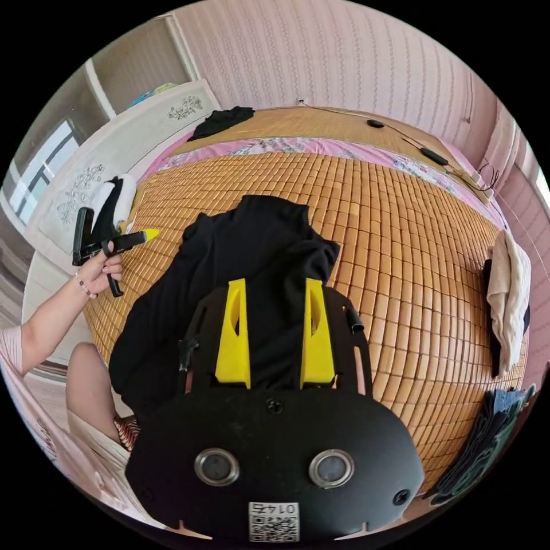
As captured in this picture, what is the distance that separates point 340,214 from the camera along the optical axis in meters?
0.308

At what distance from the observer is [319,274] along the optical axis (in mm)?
248

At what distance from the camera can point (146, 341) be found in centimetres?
24.2

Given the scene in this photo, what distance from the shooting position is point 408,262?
0.244 m

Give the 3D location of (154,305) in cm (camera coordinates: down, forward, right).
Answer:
(4.7, 26.5, -24.2)

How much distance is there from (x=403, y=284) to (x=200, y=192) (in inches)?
22.87

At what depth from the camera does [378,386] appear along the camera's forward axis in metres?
0.176

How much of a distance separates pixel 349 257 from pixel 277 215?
172mm

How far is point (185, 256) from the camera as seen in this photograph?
0.994 ft

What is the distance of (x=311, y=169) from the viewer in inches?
15.39

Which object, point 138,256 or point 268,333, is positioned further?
point 138,256

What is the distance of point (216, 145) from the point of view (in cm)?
63.4

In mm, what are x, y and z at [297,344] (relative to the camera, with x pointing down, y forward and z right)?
(79, 191, 25)

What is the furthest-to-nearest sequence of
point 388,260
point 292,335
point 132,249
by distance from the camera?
point 132,249, point 388,260, point 292,335

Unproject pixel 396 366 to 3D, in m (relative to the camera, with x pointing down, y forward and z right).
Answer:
(0.127, 0.181, 0.179)

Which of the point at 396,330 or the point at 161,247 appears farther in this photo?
the point at 161,247

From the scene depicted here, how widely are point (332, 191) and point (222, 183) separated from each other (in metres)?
0.329

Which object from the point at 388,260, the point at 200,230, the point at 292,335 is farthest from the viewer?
the point at 200,230

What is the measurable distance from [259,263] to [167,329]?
0.688ft

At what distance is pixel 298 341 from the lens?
0.192 metres

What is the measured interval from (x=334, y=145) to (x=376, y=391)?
2.347ft

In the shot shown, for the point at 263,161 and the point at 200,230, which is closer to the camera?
the point at 200,230

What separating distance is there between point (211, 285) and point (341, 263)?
0.760ft
